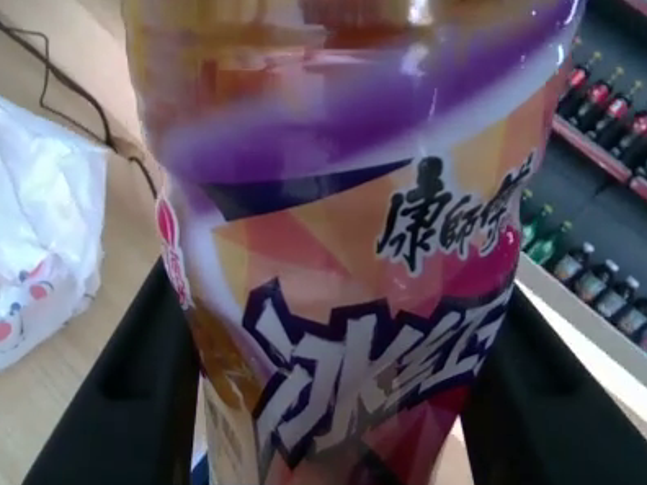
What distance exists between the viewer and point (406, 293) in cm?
7.4

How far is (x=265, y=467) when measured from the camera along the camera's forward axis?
9.2 cm

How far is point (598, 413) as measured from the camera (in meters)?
0.08

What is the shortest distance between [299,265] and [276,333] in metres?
0.01

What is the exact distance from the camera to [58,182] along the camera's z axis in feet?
1.15

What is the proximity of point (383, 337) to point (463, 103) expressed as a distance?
34 mm

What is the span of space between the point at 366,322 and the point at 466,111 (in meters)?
0.03

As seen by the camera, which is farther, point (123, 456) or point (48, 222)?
point (48, 222)

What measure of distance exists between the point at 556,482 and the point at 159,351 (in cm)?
6.1

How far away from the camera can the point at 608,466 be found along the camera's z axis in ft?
0.23

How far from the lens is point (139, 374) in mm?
82

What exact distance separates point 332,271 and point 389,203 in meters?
0.01

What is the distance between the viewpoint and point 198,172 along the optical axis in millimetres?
67

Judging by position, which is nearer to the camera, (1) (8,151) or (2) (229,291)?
(2) (229,291)

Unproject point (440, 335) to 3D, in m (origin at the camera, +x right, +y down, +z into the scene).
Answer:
(0.017, 0.014, 0.081)

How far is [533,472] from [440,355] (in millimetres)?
20

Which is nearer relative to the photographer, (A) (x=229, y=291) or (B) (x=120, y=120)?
(A) (x=229, y=291)

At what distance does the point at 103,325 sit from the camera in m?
0.34

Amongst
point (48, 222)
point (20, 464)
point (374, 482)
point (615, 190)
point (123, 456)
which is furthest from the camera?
point (615, 190)

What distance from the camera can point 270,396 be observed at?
8.3cm

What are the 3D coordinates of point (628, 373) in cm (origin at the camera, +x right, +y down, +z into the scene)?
(21.8, 9.4, 39.5)

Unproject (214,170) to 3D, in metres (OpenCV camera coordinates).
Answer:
(-0.014, -0.009, 0.065)

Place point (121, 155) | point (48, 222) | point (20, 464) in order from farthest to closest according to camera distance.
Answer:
point (121, 155) → point (48, 222) → point (20, 464)
